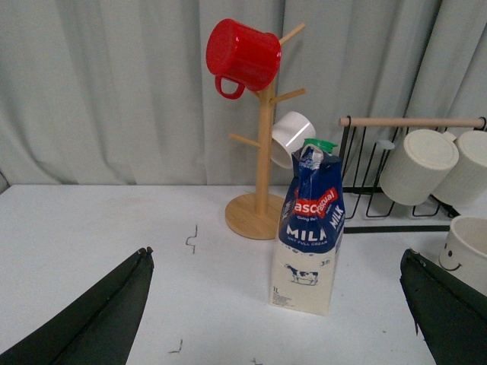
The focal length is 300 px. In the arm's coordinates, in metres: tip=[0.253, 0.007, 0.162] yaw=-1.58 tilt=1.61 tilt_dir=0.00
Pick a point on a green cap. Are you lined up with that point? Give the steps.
Green cap: at (327, 146)
Spot straight below the gripper: below the picture
Offset right in the picture ≈ 0.076 m
Offset up in the picture ≈ 0.208 m
Picture right, in the arm's axes = (cos(yaw), sin(yaw)) = (cos(-1.58), sin(-1.58)) = (-0.009, -1.000)
Picture up, in the arm's axes = (-sin(yaw), cos(yaw)) = (1.000, -0.009)
Move = offset right × picture right + offset up × picture up = 0.076 × (-0.009, -1.000) + 0.208 × (1.000, -0.009) = (0.207, -0.078) m
Goal = tip + move = (0.253, 0.007) + (0.207, -0.078) = (0.460, -0.071) m
Length of the move = √(0.207² + (-0.078)²) = 0.221 m
Lined up (within 0.02 m)? 0.221 ≥ 0.02, so no
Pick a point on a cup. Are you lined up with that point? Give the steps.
Cup: at (242, 53)
Spot straight below the gripper: below the picture
Offset right in the picture ≈ -0.012 m
Offset up in the picture ≈ 0.300 m
Picture right, in the arm's axes = (cos(yaw), sin(yaw)) = (cos(-1.58), sin(-1.58)) = (-0.009, -1.000)
Picture up, in the arm's axes = (-sin(yaw), cos(yaw)) = (1.000, -0.009)
Move = offset right × picture right + offset up × picture up = -0.012 × (-0.009, -1.000) + 0.300 × (1.000, -0.009) = (0.300, 0.009) m
Goal = tip + move = (0.253, 0.007) + (0.300, 0.009) = (0.553, 0.016) m
Length of the move = √(0.300² + 0.009²) = 0.300 m
Lined up (within 0.02 m)? 0.300 ≥ 0.02, so no
